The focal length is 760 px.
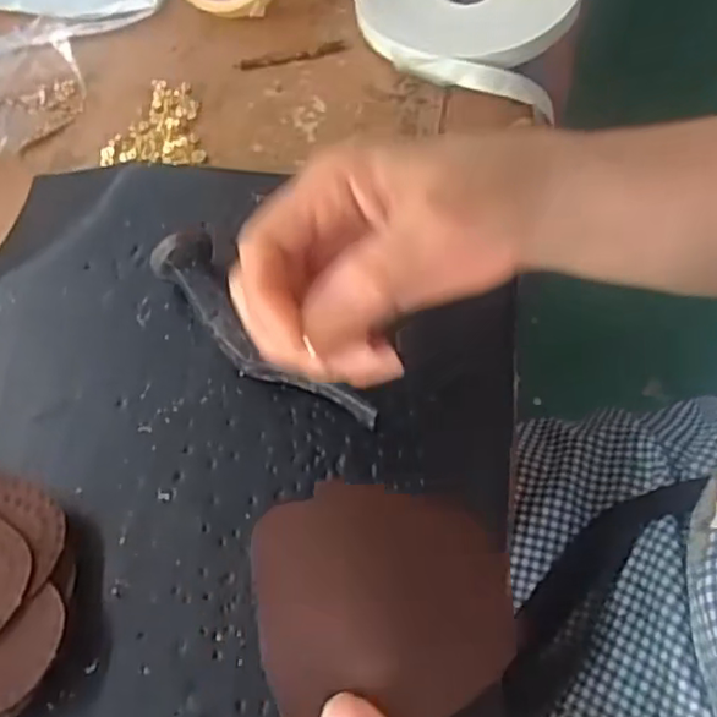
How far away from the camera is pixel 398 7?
0.532m

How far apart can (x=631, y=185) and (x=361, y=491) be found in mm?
180

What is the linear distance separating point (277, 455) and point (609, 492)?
0.213 meters

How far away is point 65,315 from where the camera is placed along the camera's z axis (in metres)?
0.437

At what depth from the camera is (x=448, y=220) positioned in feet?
0.883

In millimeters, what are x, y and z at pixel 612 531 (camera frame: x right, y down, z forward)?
(152, 103, 457)

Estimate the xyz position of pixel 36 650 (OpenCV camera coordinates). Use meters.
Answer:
(-0.138, 0.125, 0.338)

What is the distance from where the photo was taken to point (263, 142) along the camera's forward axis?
1.696 ft

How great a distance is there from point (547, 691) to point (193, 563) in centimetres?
23.3

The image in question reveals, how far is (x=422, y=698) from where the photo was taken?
0.275 m

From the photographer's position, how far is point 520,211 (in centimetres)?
29.2

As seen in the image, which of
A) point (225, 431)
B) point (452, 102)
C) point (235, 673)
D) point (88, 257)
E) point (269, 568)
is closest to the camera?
point (269, 568)

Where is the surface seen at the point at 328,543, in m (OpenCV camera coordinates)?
(-0.011, 0.068, 0.287)

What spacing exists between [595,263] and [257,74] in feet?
1.003

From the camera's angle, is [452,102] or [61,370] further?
[452,102]

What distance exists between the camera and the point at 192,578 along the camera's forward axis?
0.372 meters

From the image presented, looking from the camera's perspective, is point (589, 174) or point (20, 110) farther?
point (20, 110)

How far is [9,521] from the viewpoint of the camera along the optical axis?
366 millimetres

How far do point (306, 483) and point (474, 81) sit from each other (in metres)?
0.299

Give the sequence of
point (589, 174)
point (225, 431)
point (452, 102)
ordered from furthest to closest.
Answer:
point (452, 102)
point (225, 431)
point (589, 174)

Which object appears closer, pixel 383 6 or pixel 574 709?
pixel 574 709

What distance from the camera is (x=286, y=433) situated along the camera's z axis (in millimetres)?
401

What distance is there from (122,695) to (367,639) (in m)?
0.140
